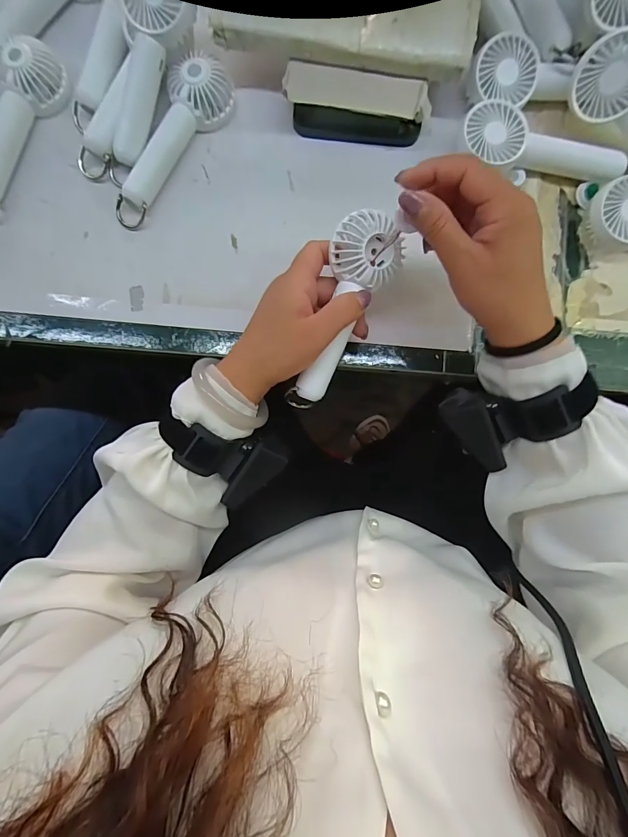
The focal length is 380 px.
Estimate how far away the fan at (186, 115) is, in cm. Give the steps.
Endpoints: (208, 55), (136, 230)
True span ≈ 16.8 cm
Span in pixels = √((208 − 136)² + (230 − 55)²) = 189 px
Depth = focal length × true span / span in pixels = 380 × 16.8 / 189 = 33.8 cm
